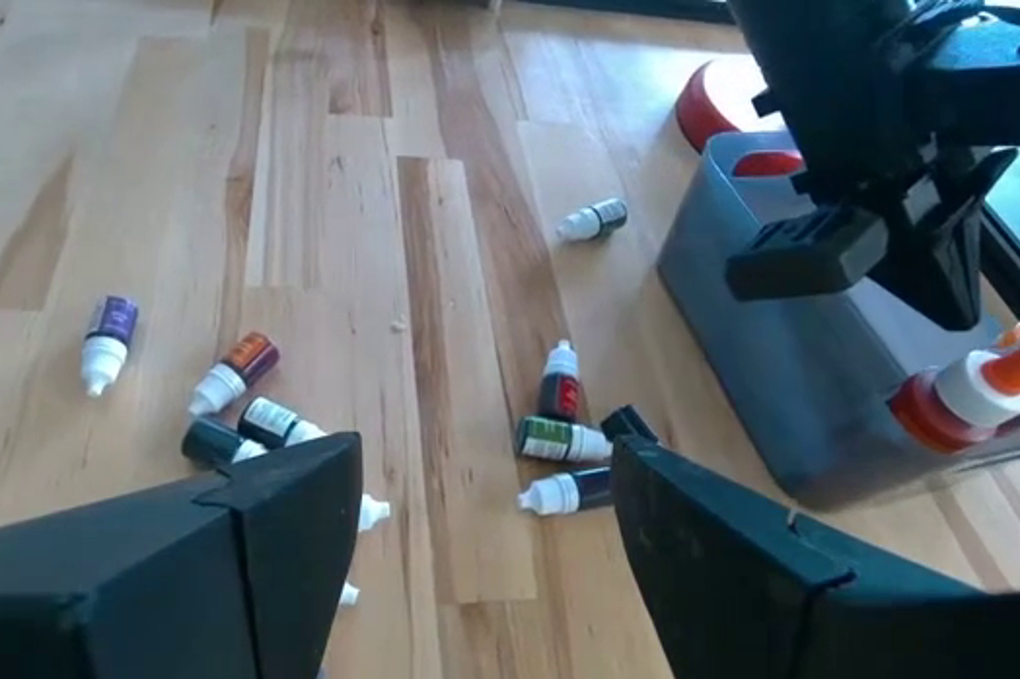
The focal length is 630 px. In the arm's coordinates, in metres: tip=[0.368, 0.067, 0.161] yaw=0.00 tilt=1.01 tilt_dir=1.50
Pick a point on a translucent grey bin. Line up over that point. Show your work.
Translucent grey bin: pixel (816, 370)
Going straight down, the gripper lands at: (418, 659)
Offset right in the picture ~ 0.174 m
Offset up in the picture ~ 0.113 m
Picture right, in the arm's axes = (cos(yaw), sin(yaw)) = (cos(0.00), sin(0.00)) = (1.000, 0.000)
Picture up, in the arm's axes = (-sin(yaw), cos(yaw)) = (0.000, 1.000)
Move = offset right * picture right + offset up * picture up = 0.174 * (1.000, 0.000) + 0.113 * (0.000, 1.000) = (0.174, 0.113) m
Target = tip + move = (0.368, 0.067) + (0.174, 0.113) = (0.542, 0.180) m
Length of the move = sqrt(0.174**2 + 0.113**2) = 0.207 m
Lined up to begin with (within 0.02 m)? 0.207 >= 0.02, so no
